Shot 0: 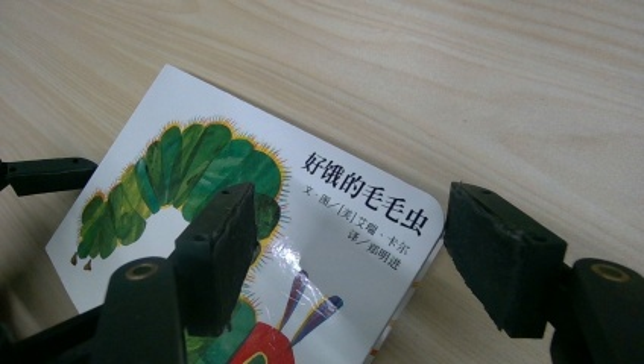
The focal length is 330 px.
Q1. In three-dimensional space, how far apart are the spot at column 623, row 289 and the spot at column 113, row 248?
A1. 22.3 centimetres or so.

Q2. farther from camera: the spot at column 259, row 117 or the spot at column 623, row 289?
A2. The farther one is the spot at column 259, row 117.

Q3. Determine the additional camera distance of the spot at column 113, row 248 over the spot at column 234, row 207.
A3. The spot at column 113, row 248 is farther by 11.0 centimetres.

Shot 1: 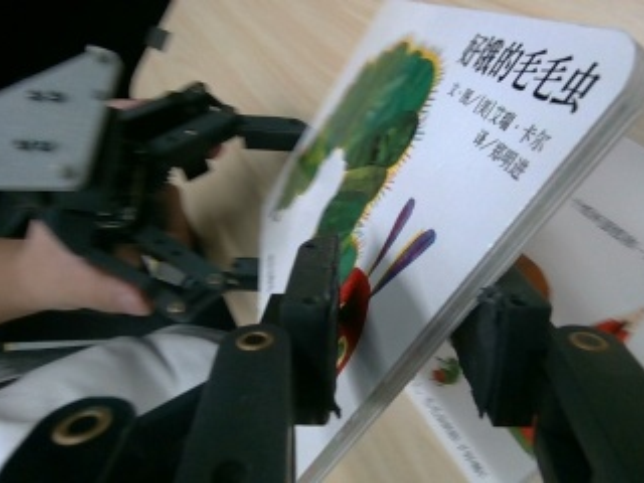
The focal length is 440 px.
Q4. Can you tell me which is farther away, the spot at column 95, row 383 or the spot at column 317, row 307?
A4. The farther one is the spot at column 95, row 383.

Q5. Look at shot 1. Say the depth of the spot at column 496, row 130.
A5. It's 8.1 centimetres away.

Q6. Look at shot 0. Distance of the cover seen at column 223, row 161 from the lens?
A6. It's roughly 18.3 centimetres from the lens.

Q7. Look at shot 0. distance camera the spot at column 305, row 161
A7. The spot at column 305, row 161 sits about 16.9 centimetres away.

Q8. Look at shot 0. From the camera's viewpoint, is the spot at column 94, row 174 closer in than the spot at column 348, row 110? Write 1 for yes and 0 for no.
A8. 0

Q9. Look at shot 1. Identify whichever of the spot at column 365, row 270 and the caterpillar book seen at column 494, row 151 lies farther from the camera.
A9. I think the spot at column 365, row 270.

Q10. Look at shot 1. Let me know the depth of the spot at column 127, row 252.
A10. Its depth is about 21.8 centimetres.

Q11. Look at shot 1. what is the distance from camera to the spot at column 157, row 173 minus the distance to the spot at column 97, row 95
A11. The spot at column 157, row 173 is farther by 5.5 centimetres.

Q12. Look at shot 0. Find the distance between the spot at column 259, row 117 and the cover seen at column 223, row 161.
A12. My estimate is 3.1 centimetres.

